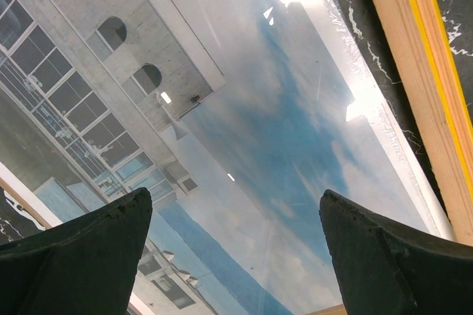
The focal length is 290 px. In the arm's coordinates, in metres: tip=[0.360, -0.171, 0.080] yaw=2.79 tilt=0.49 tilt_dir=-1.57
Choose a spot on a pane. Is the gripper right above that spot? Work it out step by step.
Pane: pixel (13, 24)
Where the gripper would land: (250, 152)
Error right in the picture ≈ -0.167 m
Error up in the picture ≈ 0.083 m
Picture right, in the arm's axes = (cos(yaw), sin(yaw)) = (cos(2.79), sin(2.79)) = (-0.939, 0.344)
Picture up, in the arm's axes = (-sin(yaw), cos(yaw)) = (-0.344, -0.939)
Move = error right × picture right + error up × picture up = -0.167 × (-0.939, 0.344) + 0.083 × (-0.344, -0.939) = (0.128, -0.135) m
Goal = tip + move = (0.360, -0.171) + (0.128, -0.135) = (0.488, -0.306) m
Distance to move = √(0.128² + (-0.135)²) = 0.186 m
Lined up (within 0.02 m)? 0.186 ≥ 0.02, so no
